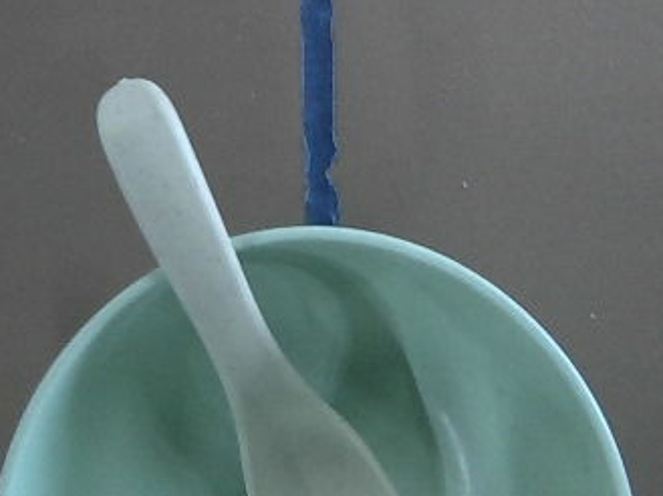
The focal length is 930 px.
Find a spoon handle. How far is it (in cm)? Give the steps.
Position in the image: (164, 198)
Edges: (153, 253), (221, 223)
Size in pixels = √((221 - 153)² + (253 - 223)²) = 74 px
True size ≈ 1.8 cm
Depth = focal length × true size / size in pixels = 930 × 1.8 / 74 = 22.6 cm
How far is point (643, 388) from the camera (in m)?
0.257
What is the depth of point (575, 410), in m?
0.221
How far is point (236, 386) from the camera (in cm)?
23.4
